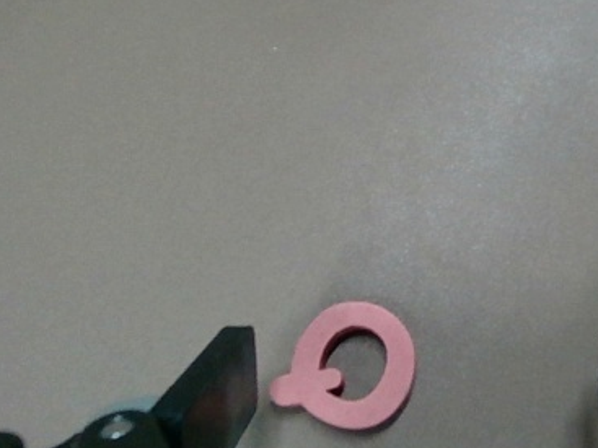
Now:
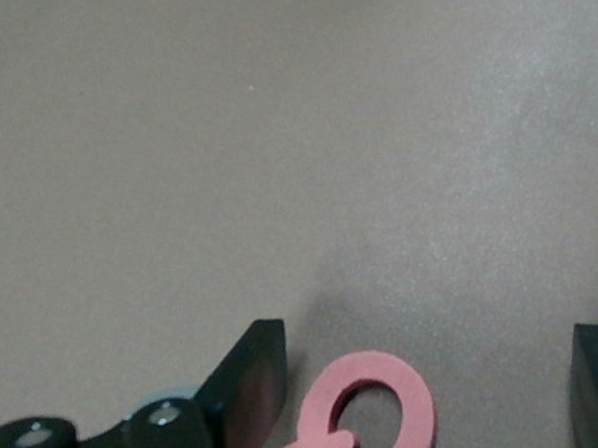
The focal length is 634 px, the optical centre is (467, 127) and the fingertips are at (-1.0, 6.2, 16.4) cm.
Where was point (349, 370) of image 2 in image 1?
[342, 316]
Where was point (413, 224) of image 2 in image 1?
[412, 192]
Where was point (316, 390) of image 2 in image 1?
[312, 330]
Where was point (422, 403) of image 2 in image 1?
[405, 352]
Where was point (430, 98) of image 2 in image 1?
[441, 79]
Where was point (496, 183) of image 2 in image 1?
[492, 164]
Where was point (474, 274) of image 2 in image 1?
[463, 245]
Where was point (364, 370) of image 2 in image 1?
[356, 317]
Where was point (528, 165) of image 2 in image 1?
[523, 152]
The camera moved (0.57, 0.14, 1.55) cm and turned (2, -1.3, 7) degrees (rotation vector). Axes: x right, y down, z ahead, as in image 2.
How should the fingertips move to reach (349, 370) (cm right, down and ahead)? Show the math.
In image 1: (342, 316)
Lens distortion: small
Without the rotation = (342, 316) rotated by (-2, 1.3, -7) degrees = (381, 353)
Parallax in x = 381 - 349 = 32 px
Pixels from centre = 381 - 467 = -86 px
Depth = (focal length * move right - pixels from centre * move ahead) / parallax = (634 * 0.57 - (-86) * 1.55) / 32 = (361.38 - (-133.3)) / 32 = 494.68 / 32 = 15.5 cm
Right of the camera = (x - centre x) * depth / focal length = (349 - 467) * 15.5 / 634 = -2.9 cm
Down from the camera = (y - centre y) * depth / focal length = (370 - 127) * 15.5 / 634 = 5.9 cm
Offset = (right, down, depth) - fingertips = (-2.9, 5.9, 15.5) - (-1.0, 6.2, 16.4) = (-1.9, -0.3, -0.9) cm
If I closed now, would that point be between the fingertips? yes
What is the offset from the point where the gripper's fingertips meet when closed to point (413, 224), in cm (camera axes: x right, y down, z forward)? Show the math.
In image 1: (412, 192)
Lens distortion: small
Without the rotation = (412, 192) rotated by (-2, 1.3, -7) degrees = (436, 220)
Parallax in x = 436 - 413 = 23 px
Pixels from centre = 436 - 467 = -31 px
Depth = (focal length * move right - pixels from centre * move ahead) / parallax = (634 * 0.57 - (-31) * 1.55) / 23 = (361.38 - (-48.05)) / 23 = 409.43 / 23 = 17.8 cm
Right of the camera = (x - centre x) * depth / focal length = (413 - 467) * 17.8 / 634 = -1.5 cm
Down from the camera = (y - centre y) * depth / focal length = (224 - 127) * 17.8 / 634 = 2.7 cm
Offset = (right, down, depth) - fingertips = (-1.5, 2.7, 17.8) - (-1.0, 6.2, 16.4) = (-0.5, -3.5, 1.4) cm
If I closed now, would that point be between the fingertips? no
